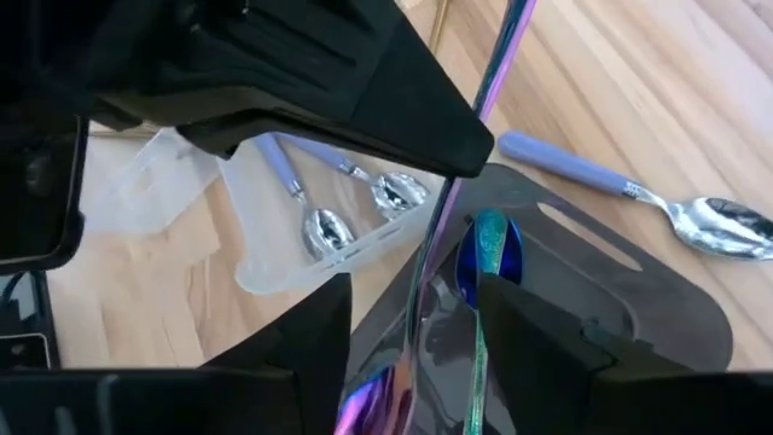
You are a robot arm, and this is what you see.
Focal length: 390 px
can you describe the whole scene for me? black gripper fingers reach in over a light wood surface, with a long shiny spoon between them. a dark tray below has a spoon with a teal handle and blue bowl, and a clear container nearby holds two spoons with purple handles. another spoon with a purple handle lies on the wood to the right.
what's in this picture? a black robot gripper is over a wooden surface with shiny spoons, a dark tray and a clear plastic container.
Depth of the iridescent spoon at (489, 247) from the viewer? In centimeters, please. 25.7 centimetres
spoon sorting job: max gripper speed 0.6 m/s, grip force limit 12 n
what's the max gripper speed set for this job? 0.6 m/s
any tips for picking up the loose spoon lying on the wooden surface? grip it around the middle of its handle and lift it gently so the heavier bowl end doesn't swing.
Lateral offset direction of the iridescent spoon at (489, 247) relative to the TCP: left or right? right
